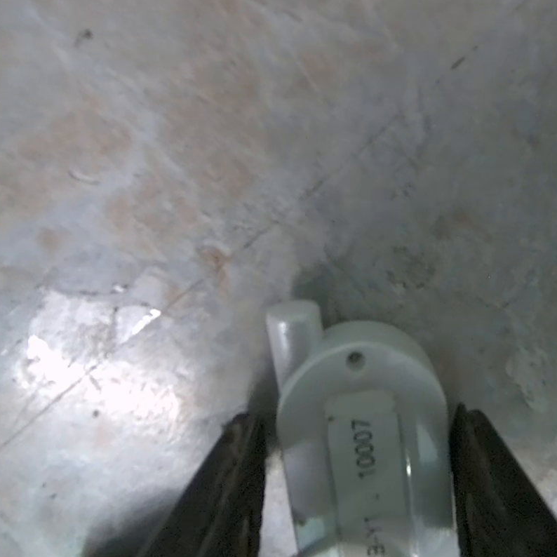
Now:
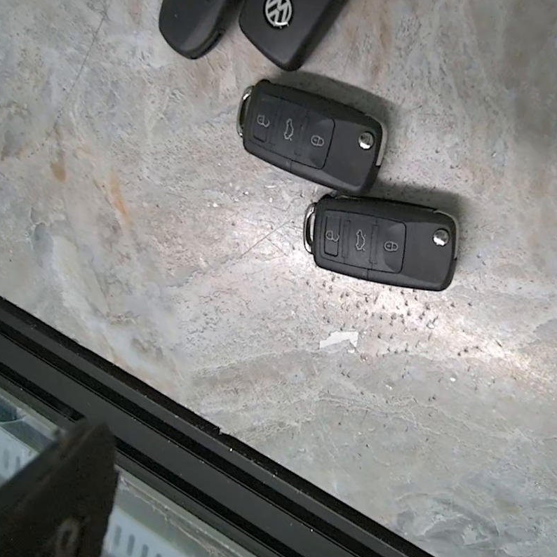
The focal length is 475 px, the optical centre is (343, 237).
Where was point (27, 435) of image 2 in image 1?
out of view
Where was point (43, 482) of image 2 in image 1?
on the gripper
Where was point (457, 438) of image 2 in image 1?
out of view
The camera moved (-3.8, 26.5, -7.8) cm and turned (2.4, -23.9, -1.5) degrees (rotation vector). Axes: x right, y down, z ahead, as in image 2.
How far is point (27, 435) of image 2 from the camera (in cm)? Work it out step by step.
Match in image 1: out of view, so can't triangulate
Depth ≈ 31.8 cm
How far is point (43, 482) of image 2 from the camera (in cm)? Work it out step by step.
Match in image 1: it moves with the camera, so can't triangulate
Depth ≈ 6.9 cm
